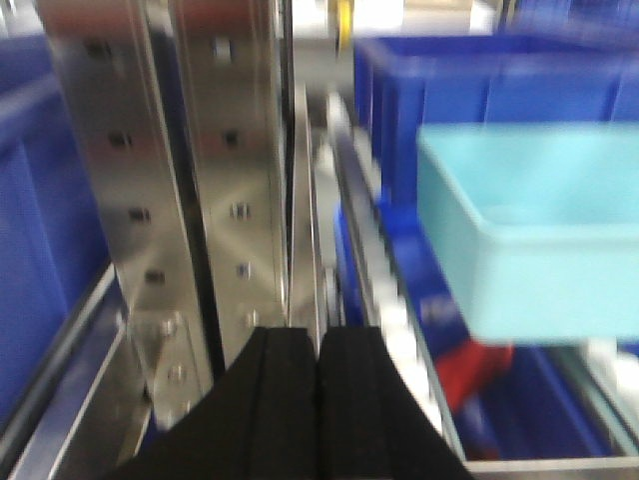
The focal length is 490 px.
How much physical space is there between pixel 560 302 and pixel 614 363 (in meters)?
0.12

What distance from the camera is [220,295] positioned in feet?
1.13

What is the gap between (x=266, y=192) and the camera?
0.29 m

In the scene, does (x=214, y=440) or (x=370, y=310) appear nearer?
(x=214, y=440)

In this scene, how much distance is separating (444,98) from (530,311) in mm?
230

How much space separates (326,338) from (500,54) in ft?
2.86

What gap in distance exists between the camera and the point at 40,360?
329 millimetres

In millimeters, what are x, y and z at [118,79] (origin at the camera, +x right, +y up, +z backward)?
(-95, 69, -250)

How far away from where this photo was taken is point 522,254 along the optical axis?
1.055 ft

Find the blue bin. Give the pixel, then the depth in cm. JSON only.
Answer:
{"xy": [539, 240], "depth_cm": 31.3}

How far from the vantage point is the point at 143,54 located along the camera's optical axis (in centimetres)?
24.3

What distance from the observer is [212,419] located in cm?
7.9

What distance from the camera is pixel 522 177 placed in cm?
52.4

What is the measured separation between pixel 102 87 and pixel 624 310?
357 millimetres

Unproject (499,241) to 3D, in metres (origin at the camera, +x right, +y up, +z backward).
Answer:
(0.123, -0.015, -0.318)

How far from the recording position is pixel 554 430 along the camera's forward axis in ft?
2.33

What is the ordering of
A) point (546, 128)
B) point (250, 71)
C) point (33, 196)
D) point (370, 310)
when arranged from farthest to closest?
point (546, 128) → point (370, 310) → point (33, 196) → point (250, 71)

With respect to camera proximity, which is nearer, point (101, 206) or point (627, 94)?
point (101, 206)
